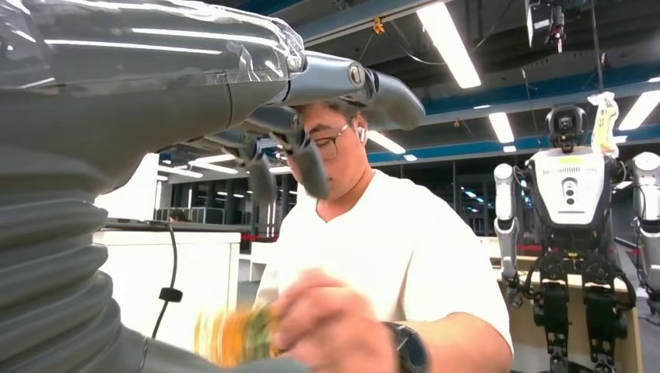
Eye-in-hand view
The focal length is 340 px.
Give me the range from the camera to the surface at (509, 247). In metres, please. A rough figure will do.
Maybe 1.72 metres.
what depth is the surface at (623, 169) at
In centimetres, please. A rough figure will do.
The camera is 148 centimetres from the surface at (623, 169).
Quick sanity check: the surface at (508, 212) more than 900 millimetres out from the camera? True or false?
true
